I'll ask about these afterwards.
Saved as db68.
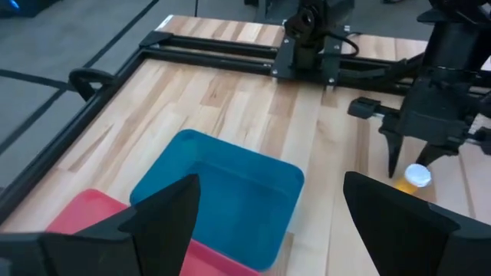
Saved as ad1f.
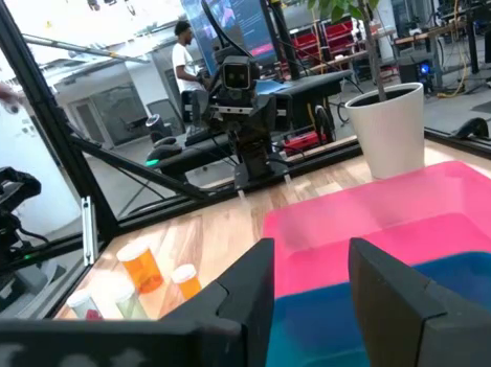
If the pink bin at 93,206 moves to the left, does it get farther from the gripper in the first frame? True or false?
True.

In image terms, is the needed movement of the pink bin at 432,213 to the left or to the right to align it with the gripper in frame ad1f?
Left.

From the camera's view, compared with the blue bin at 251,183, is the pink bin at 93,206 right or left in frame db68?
Left.

